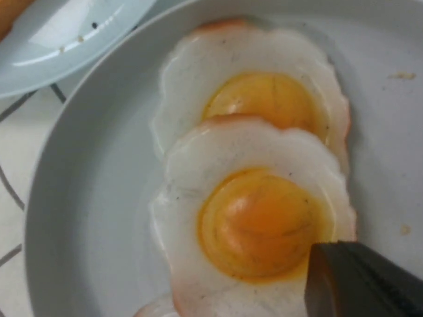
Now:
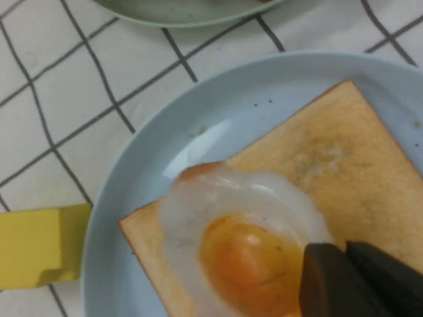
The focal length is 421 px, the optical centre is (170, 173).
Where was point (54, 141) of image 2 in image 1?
out of view
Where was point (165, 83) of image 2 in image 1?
out of view
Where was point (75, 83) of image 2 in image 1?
out of view
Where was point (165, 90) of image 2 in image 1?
out of view
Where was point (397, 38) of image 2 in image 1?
out of view
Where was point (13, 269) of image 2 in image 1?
out of view
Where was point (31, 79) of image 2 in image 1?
out of view
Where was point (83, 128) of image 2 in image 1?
out of view
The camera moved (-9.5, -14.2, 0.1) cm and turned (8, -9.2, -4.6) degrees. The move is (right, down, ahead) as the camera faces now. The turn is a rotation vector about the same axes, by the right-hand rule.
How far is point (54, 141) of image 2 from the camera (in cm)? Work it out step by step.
Match in image 1: out of view, so can't triangulate
Depth: about 24.1 cm
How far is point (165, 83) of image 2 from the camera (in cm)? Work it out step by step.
Match in image 1: out of view, so can't triangulate
Depth: about 22.2 cm
